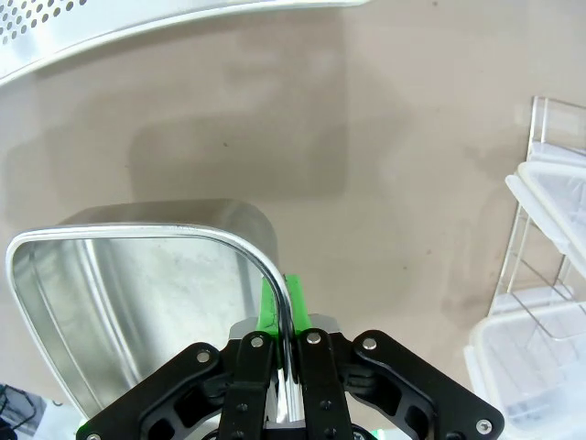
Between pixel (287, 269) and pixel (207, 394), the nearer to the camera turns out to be pixel (207, 394).
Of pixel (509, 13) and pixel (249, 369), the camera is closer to pixel (249, 369).
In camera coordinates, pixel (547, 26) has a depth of 7.5 in.
